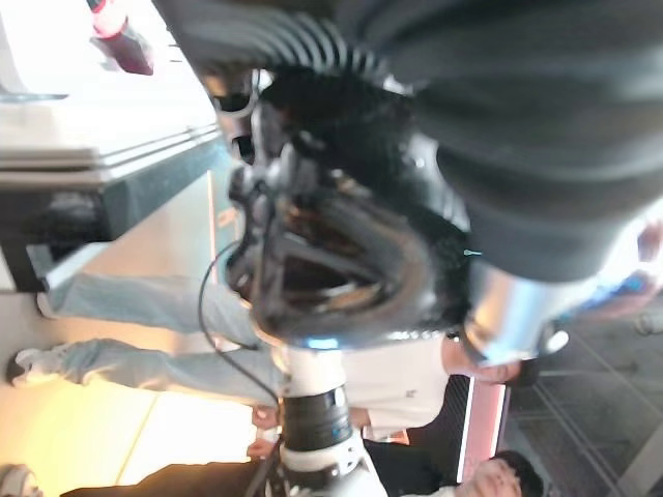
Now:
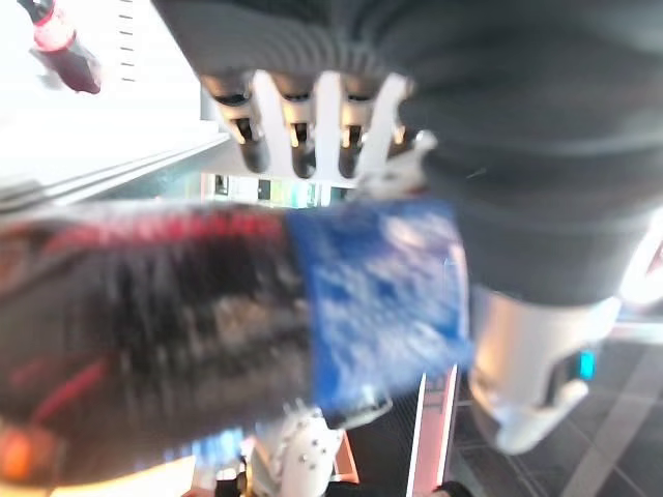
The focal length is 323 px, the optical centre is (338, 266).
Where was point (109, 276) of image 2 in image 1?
moved
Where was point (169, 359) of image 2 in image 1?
moved
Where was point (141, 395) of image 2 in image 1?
moved
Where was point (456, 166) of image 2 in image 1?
on the gripper
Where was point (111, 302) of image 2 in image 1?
moved
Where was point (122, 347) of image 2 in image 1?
moved
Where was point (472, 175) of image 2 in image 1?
on the gripper
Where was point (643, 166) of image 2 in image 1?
on the gripper
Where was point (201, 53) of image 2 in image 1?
on the gripper
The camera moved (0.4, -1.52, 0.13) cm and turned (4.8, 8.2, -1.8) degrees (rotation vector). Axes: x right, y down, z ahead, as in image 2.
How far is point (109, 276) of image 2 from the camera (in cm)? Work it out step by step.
Match in image 1: it moved, so can't triangulate
Depth ≈ 8.9 cm
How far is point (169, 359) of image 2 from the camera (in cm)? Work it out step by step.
Match in image 1: it moved, so can't triangulate
Depth ≈ 8.8 cm
